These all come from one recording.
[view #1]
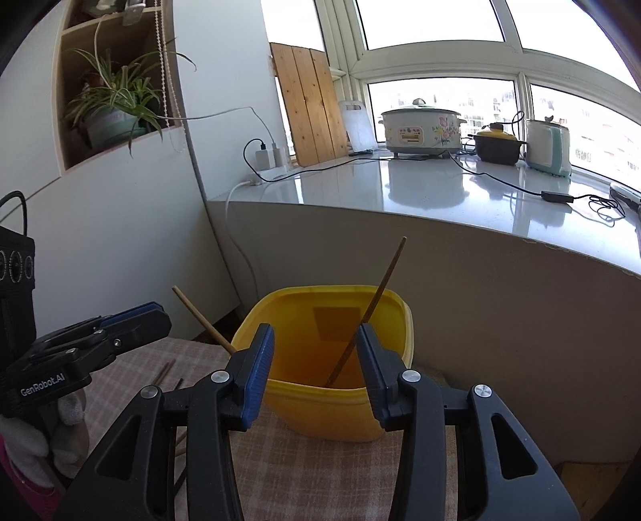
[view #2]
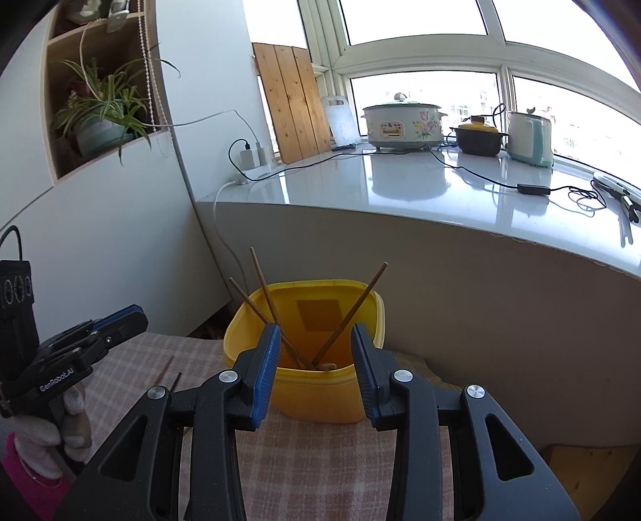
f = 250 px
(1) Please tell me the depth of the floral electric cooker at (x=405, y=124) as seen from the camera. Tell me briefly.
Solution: Somewhere near 58.6 centimeters.
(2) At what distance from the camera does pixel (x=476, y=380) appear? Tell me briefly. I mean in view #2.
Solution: About 29.3 centimeters from the camera.
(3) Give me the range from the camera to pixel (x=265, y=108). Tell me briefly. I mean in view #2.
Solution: Depth: 62.6 centimeters.
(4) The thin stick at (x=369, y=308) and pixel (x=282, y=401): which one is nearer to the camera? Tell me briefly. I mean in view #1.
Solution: Pixel (x=282, y=401).
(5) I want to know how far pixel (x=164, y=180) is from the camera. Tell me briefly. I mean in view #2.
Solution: Roughly 47.5 centimeters.
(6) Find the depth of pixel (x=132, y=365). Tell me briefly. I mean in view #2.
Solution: 35.7 centimeters or so.
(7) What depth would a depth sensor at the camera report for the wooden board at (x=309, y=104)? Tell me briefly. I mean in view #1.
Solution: Estimated at 67.5 centimeters.
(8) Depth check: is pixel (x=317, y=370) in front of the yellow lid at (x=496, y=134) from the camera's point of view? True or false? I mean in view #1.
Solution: True.
